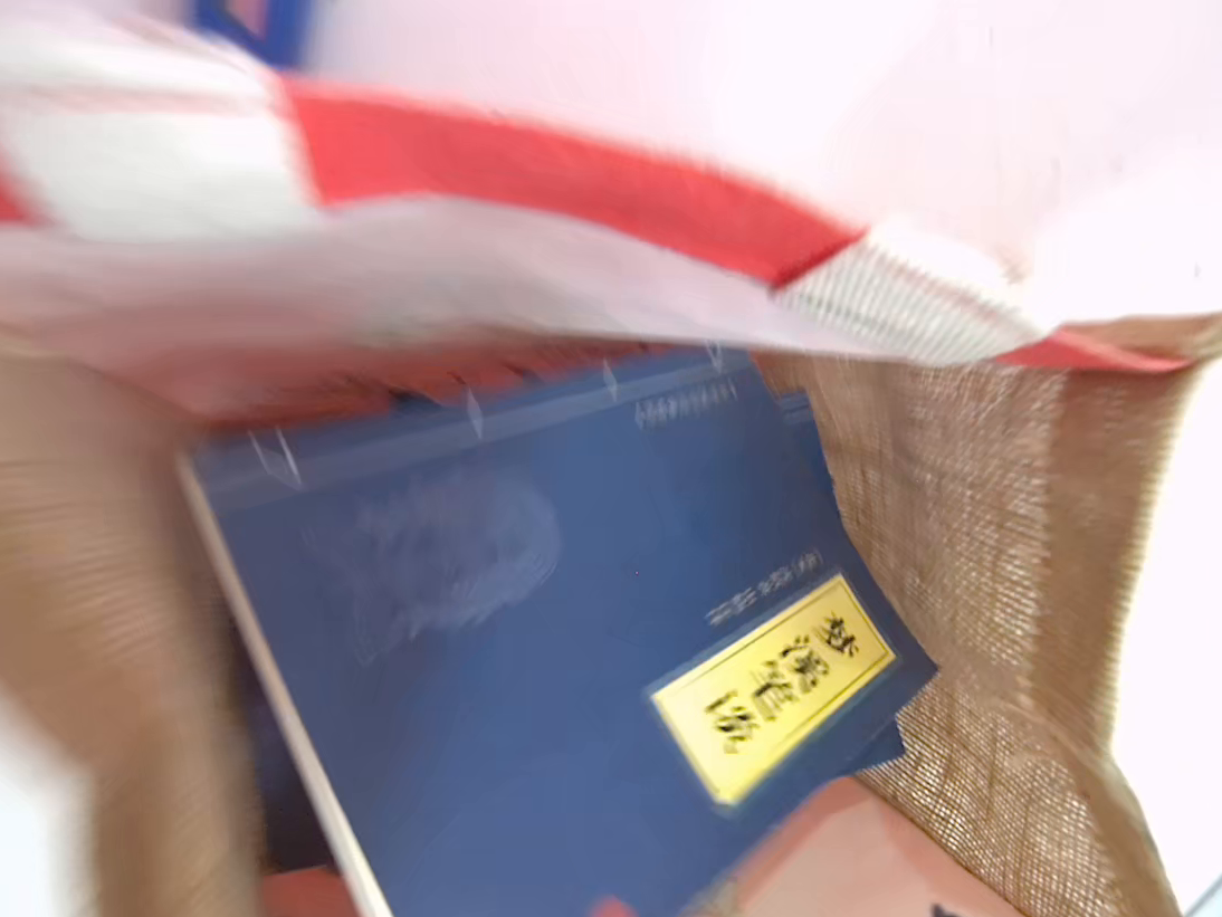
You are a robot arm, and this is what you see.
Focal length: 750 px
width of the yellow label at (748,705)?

about 3.2 centimetres

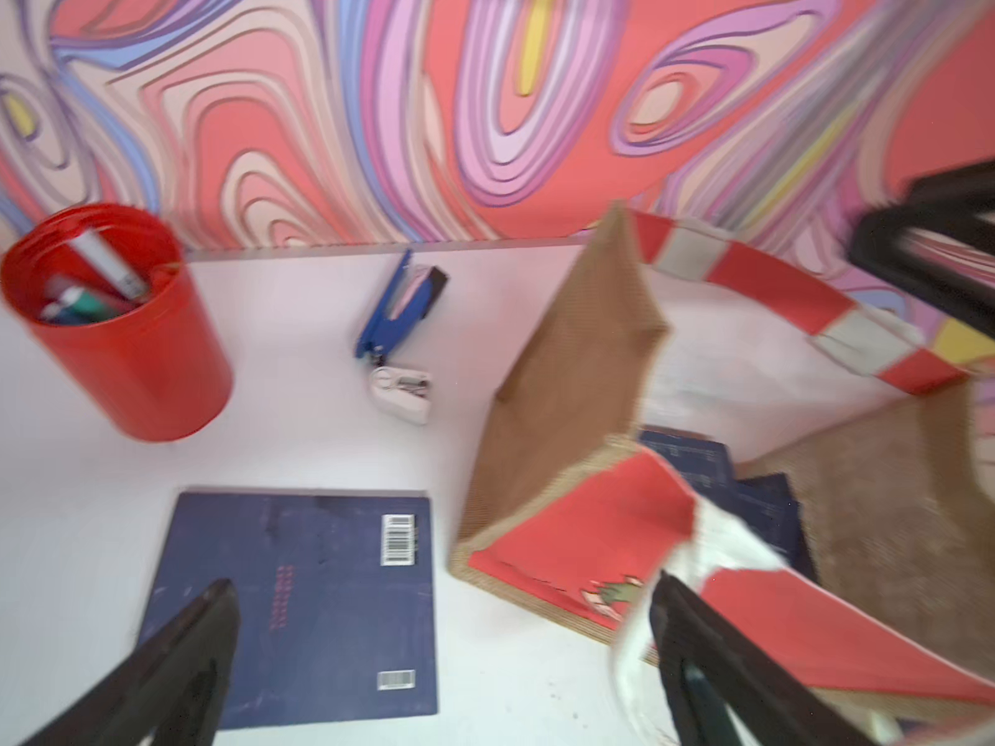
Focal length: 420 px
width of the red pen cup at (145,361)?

about 9.9 centimetres

